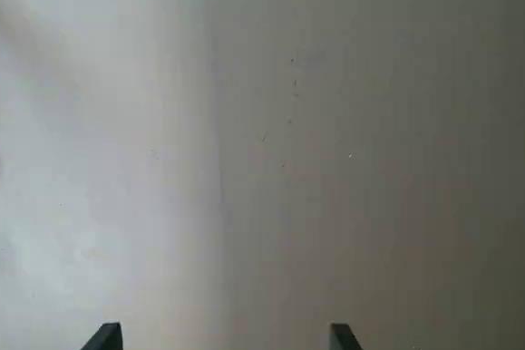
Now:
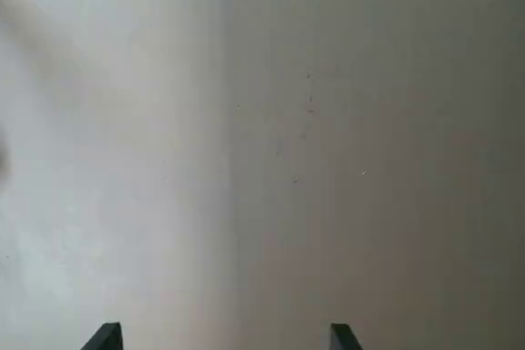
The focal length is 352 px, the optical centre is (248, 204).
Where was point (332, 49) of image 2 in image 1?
[315, 33]
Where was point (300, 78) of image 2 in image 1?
[285, 63]
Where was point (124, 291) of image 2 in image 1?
[119, 283]
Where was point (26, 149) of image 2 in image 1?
[16, 145]
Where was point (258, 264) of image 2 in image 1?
[250, 251]
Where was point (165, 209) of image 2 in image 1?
[156, 199]
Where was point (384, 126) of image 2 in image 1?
[370, 109]
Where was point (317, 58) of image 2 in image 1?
[301, 43]
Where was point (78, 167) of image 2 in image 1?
[68, 161]
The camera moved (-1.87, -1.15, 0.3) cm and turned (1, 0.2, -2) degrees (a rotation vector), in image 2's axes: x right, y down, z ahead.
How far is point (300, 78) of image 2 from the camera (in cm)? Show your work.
Match in image 1: (285, 63)
Lens distortion: small
Corrected for the turn = (285, 63) rotated by (-1, -0.2, 2) degrees = (288, 71)
Disparity in x = 288 - 300 = -12 px
Pixels from centre = 288 - 248 = 40 px
Depth = (focal length * move right - pixels from centre * move ahead) / disparity = (352 * (-1.87) - 40 * 0.3) / (-12) = (-658.24 - 12) / (-12) = -670.24 / (-12) = 55.9 cm
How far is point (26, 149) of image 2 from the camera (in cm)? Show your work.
Match in image 1: (16, 145)
Lens distortion: small
Corrected for the turn = (16, 145) rotated by (-1, -0.2, 2) degrees = (17, 143)
Disparity in x = 17 - 26 = -9 px, too small to triangulate
Depth by eye ~ 61.1 cm
